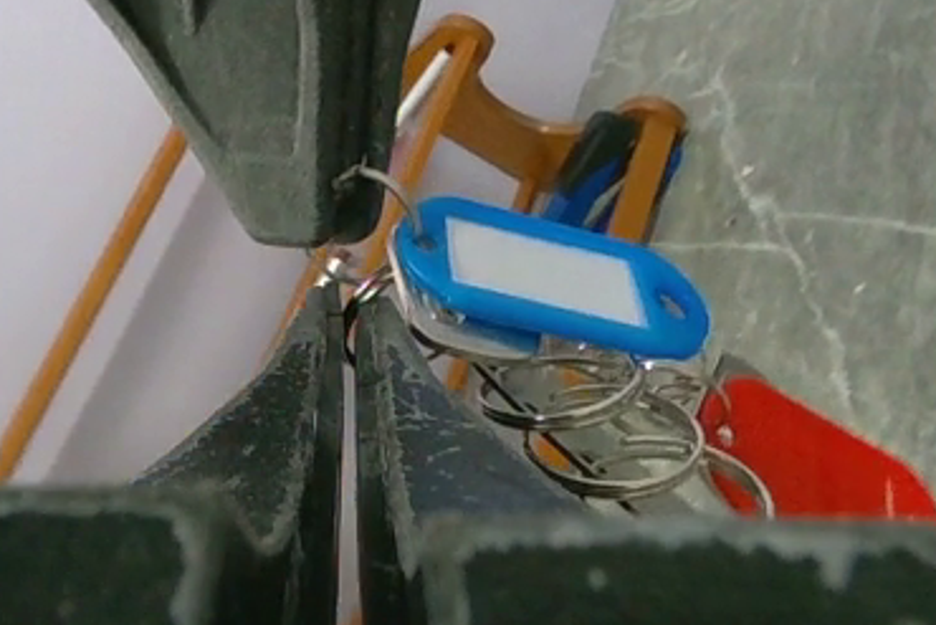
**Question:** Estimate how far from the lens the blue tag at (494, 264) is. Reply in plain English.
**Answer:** From the lens, the blue tag at (494, 264) is about 0.140 metres away.

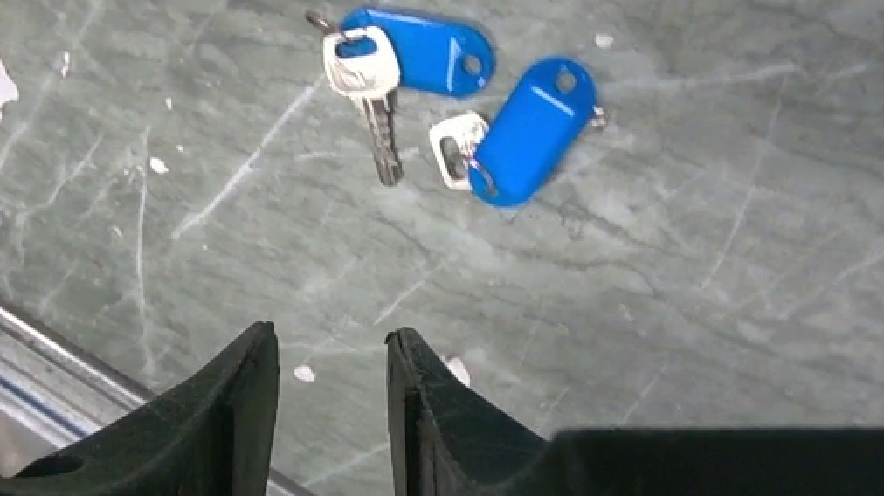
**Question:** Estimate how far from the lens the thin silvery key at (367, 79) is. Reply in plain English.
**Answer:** From the lens, the thin silvery key at (367, 79) is about 0.217 metres away.

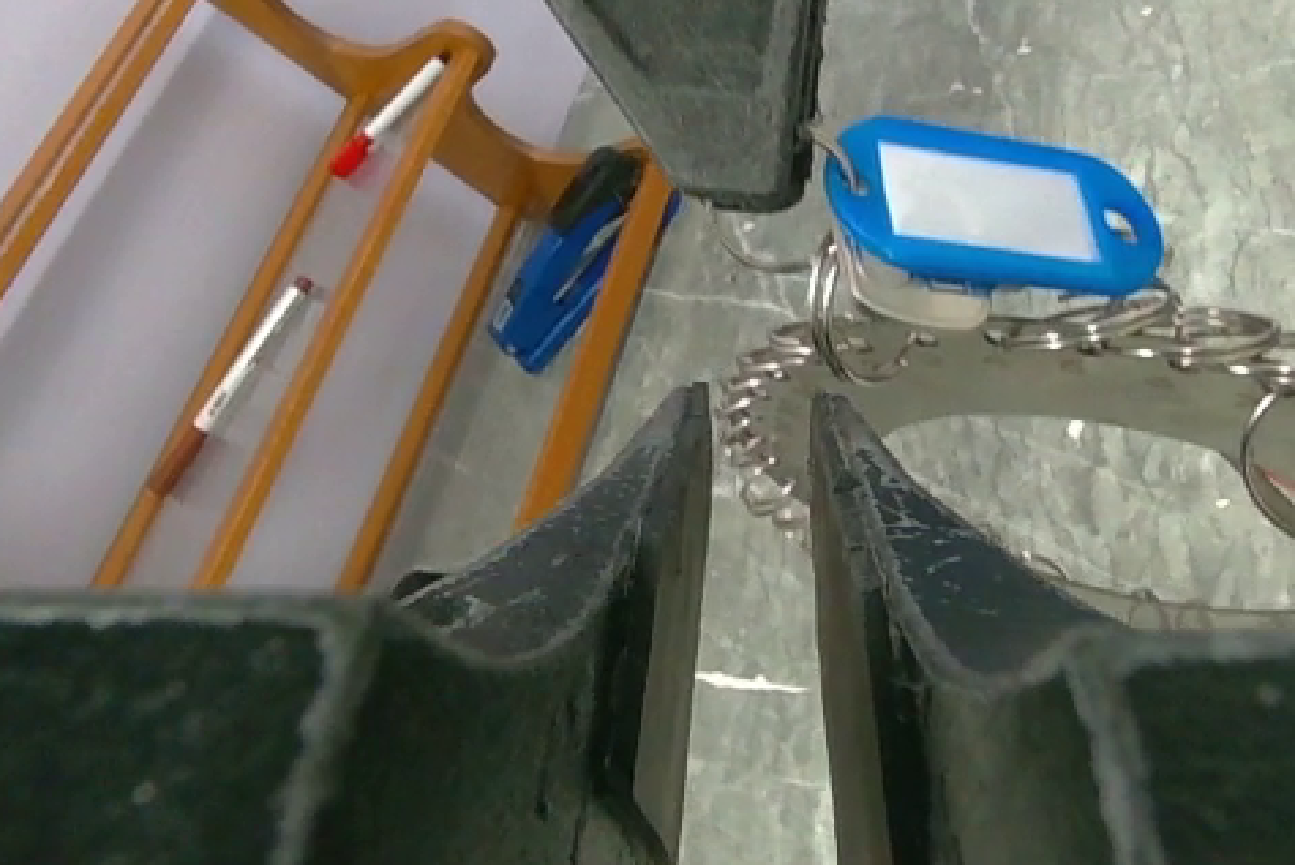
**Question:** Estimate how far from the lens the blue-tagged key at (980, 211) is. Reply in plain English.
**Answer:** From the lens, the blue-tagged key at (980, 211) is about 0.132 metres away.

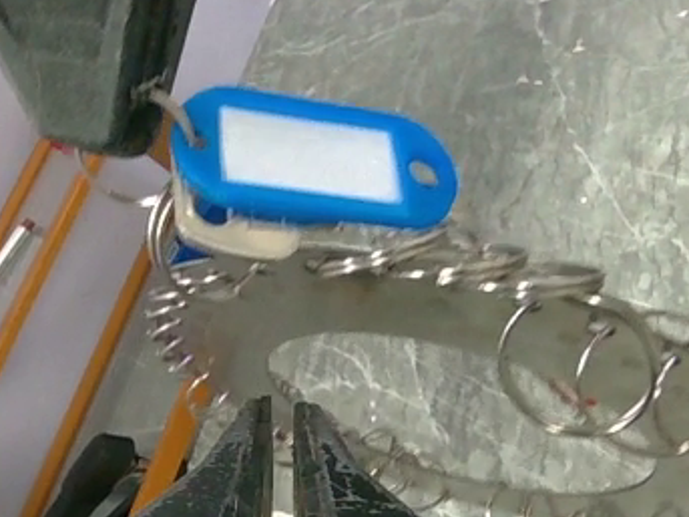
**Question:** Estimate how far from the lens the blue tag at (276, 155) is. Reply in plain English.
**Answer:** From the lens, the blue tag at (276, 155) is about 0.121 metres away.

